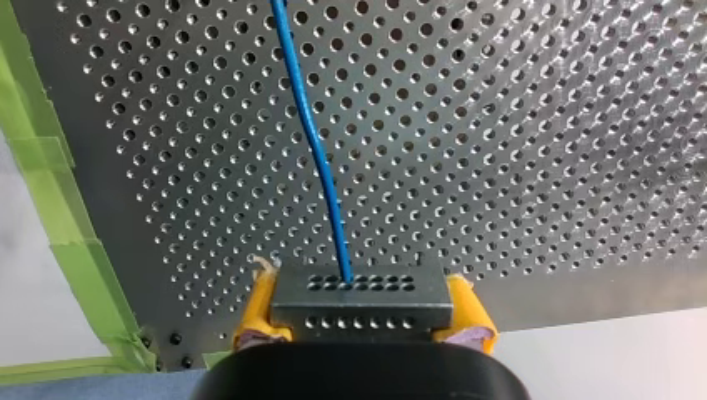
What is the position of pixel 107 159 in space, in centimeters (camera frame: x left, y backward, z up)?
(18.5, -37.7, 4.1)

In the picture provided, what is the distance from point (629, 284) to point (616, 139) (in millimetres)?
143

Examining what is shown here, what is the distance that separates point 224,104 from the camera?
0.36 m

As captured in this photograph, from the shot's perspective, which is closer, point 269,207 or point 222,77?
point 222,77

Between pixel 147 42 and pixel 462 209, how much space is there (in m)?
0.26

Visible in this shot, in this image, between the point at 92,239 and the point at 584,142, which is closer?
the point at 584,142

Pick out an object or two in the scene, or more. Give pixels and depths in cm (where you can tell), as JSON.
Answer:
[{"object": "thin blue cable", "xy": [322, 157]}, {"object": "dark grey rectangular connector block", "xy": [359, 302]}, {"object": "perforated metal table", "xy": [516, 167], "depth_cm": 38.4}]

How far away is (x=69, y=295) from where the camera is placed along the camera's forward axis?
44.3cm

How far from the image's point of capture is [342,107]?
35.9cm

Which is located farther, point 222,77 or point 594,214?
point 594,214

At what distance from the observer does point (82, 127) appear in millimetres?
364

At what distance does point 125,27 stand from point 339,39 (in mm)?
140

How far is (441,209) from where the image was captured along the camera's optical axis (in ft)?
1.33

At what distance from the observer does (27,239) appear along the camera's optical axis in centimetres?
41.2

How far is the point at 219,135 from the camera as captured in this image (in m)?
0.37

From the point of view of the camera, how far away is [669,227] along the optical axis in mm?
413

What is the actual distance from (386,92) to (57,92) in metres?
0.23

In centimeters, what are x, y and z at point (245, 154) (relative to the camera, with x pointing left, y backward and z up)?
(8.2, -37.5, 4.5)
